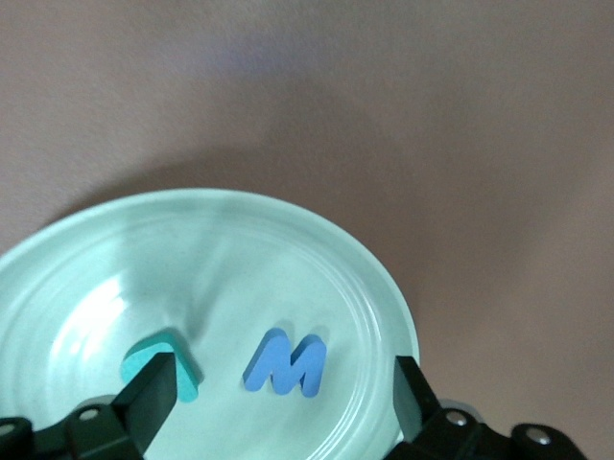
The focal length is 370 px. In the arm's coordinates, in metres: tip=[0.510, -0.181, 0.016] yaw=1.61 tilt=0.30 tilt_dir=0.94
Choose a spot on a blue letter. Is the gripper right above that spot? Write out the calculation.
Blue letter: at (301, 366)
Where the gripper would land: (281, 357)
Gap right in the image ~ 0.009 m
Gap up in the image ~ -0.006 m
Image right, in the arm's axes = (cos(yaw), sin(yaw)) = (cos(1.61), sin(1.61)) = (-0.039, 0.999)
Image up, in the arm's axes = (-sin(yaw), cos(yaw)) = (-0.999, -0.039)
Move = gap right * image right + gap up * image up = 0.009 * (-0.039, 0.999) + (-0.006) * (-0.999, -0.039) = (0.006, 0.009) m
Target = tip + move = (0.510, -0.181) + (0.006, 0.009) = (0.516, -0.172) m
Distance to move = sqrt(0.006**2 + 0.009**2) = 0.011 m
Lined up (within 0.02 m)? 0.011 < 0.02, so yes
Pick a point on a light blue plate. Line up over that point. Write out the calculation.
Light blue plate: at (214, 267)
Where the gripper would land: (281, 357)
Gap right in the image ~ -0.027 m
Gap up in the image ~ 0.047 m
Image right, in the arm's axes = (cos(yaw), sin(yaw)) = (cos(1.61), sin(1.61)) = (-0.039, 0.999)
Image up, in the arm's axes = (-sin(yaw), cos(yaw)) = (-0.999, -0.039)
Move = gap right * image right + gap up * image up = -0.027 * (-0.039, 0.999) + 0.047 * (-0.999, -0.039) = (-0.046, -0.029) m
Target = tip + move = (0.510, -0.181) + (-0.046, -0.029) = (0.464, -0.210) m
Distance to move = sqrt((-0.046)**2 + (-0.029)**2) = 0.054 m
Lined up before the move (within 0.02 m)? 0.054 >= 0.02, so no
